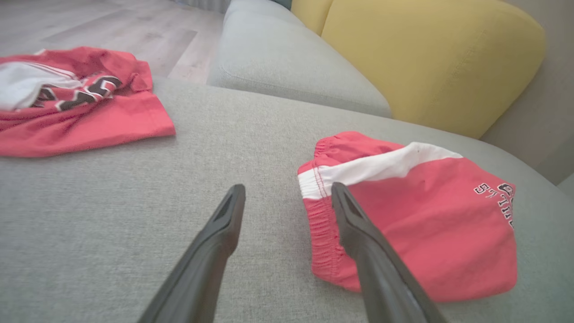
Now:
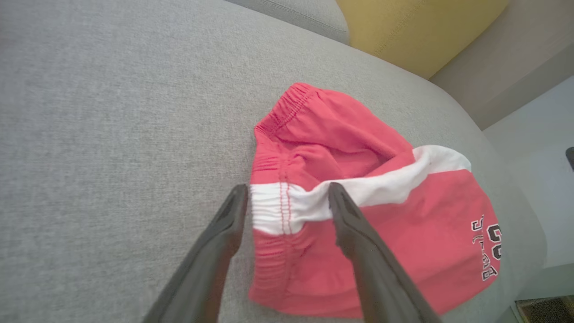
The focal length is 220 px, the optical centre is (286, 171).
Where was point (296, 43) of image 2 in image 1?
[348, 121]
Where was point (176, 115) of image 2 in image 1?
[275, 170]
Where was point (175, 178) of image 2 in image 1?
[277, 207]
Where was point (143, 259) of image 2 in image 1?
[262, 255]
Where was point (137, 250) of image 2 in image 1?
[258, 249]
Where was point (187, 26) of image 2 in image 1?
[274, 117]
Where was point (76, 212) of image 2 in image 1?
hidden
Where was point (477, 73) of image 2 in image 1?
[529, 129]
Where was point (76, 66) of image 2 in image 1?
[219, 143]
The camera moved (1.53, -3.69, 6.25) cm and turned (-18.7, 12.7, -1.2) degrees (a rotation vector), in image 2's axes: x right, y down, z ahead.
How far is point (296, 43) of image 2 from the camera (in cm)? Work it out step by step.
Same point in image 1: (348, 121)
Lens distortion: small
With the camera's turn undone = (348, 121) rotated by (18.7, -12.7, 1.2) degrees = (304, 41)
Parallax in x = 304 − 296 = 8 px, too small to triangulate
Estimated depth ≈ 28.9 cm
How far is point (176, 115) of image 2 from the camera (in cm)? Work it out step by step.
Same point in image 1: (275, 170)
Lens distortion: small
With the camera's turn undone = (275, 170) rotated by (18.7, -12.7, 1.2) degrees = (223, 93)
Parallax in x = 223 − 176 = 47 px
Pixels from centre = 223 − 286 = -63 px
Depth = (focal length × move right − pixels from centre × move ahead) / parallax = (220 × 1.53 − (-63) × 6.25) / 47 = (336.6 − (-393.75)) / 47 = 730.35 / 47 = 15.5 cm
